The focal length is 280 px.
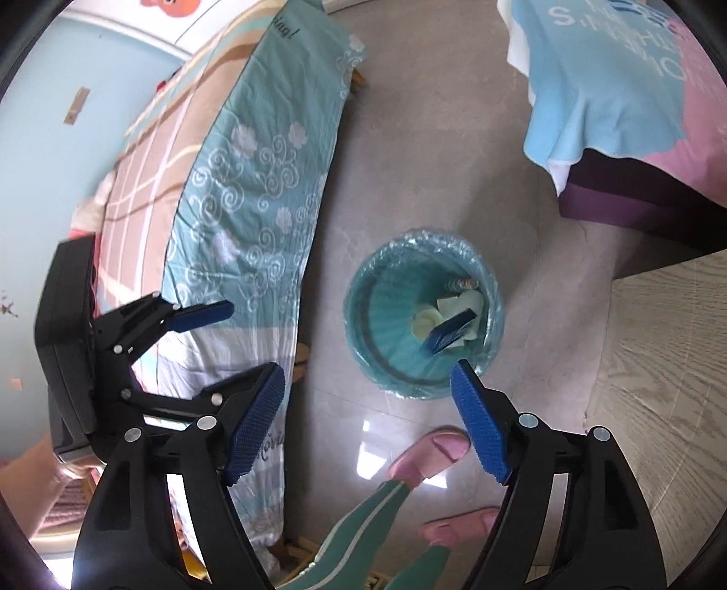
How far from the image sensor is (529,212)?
1.759 feet

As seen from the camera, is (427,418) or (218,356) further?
(427,418)

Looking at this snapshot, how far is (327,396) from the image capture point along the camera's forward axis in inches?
29.93

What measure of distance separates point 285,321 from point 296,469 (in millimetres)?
576

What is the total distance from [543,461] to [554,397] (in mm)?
606

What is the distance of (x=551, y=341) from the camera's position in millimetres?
510

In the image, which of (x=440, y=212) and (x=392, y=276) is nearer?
(x=392, y=276)

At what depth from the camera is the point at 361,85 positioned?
732 mm

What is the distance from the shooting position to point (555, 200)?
50.5 cm

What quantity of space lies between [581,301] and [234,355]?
746mm

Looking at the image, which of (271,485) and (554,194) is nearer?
(554,194)

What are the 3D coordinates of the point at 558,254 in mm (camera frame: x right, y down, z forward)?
(421, -94, 506)

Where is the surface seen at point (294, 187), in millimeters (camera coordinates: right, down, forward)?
(-159, -242, 569)

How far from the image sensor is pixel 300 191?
1.920 ft

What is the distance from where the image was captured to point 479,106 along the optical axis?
58.0 centimetres

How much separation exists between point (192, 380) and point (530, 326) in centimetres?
70.3

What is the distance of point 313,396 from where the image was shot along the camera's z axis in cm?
78.2
